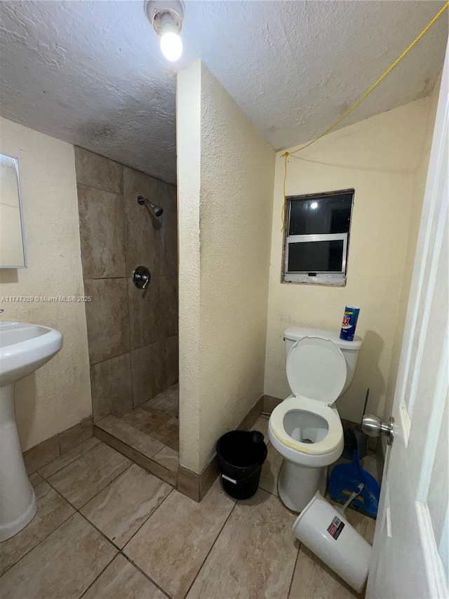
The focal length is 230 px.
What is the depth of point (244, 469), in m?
1.285
